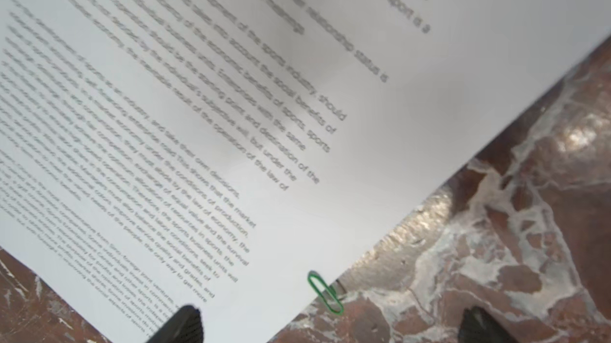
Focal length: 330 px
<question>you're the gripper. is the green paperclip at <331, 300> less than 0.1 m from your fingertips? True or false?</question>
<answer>True</answer>
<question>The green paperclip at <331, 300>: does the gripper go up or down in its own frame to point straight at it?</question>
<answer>Down</answer>
